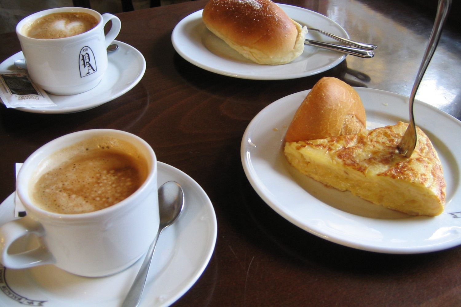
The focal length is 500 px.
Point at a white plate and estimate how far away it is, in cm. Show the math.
Pixel: (243, 68)
Endpoints: (174, 47), (344, 55)
Apparent span = √((344 − 174)² + (55 − 47)²) = 170 px
Physical span ≈ 19.8 cm
Depth = focal length × physical span / apparent span = 500 × 19.8 / 170 = 58.2 cm
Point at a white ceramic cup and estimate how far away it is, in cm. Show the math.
Pixel: (68, 54)
Endpoints: (27, 65), (119, 31)
Apparent span = √((119 − 27)² + (65 − 31)²) = 98 px
Physical span ≈ 9.2 cm
Depth = focal length × physical span / apparent span = 500 × 9.2 / 98 = 46.9 cm
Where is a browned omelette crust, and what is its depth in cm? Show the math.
Pixel: (377, 166)
Endpoints: (286, 145), (445, 185)
Apparent span = √((445 − 286)² + (185 − 145)²) = 164 px
Physical span ≈ 13.6 cm
Depth = focal length × physical span / apparent span = 500 × 13.6 / 164 = 41.5 cm
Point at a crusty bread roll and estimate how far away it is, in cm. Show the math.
Pixel: (327, 113)
Endpoints: (285, 136), (359, 97)
Apparent span = √((359 − 285)² + (136 − 97)²) = 84 px
Physical span ≈ 7.3 cm
Depth = focal length × physical span / apparent span = 500 × 7.3 / 84 = 43.5 cm
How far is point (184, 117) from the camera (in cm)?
47.7
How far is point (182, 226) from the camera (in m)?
0.343
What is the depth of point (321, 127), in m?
0.431
